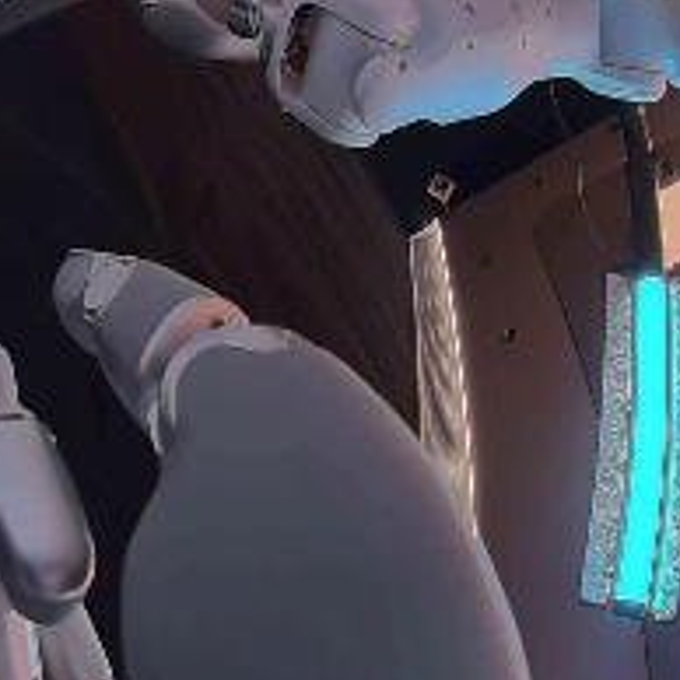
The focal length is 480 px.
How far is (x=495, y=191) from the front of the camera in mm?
3415

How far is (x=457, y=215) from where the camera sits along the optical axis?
3.521m

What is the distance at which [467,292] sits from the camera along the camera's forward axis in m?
2.966

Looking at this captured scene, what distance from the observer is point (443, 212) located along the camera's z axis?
3486 millimetres

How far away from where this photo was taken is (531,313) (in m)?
2.543

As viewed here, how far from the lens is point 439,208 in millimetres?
3468

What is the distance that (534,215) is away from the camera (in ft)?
9.837

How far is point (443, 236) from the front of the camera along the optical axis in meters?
3.412

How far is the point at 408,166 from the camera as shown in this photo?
3.332 meters
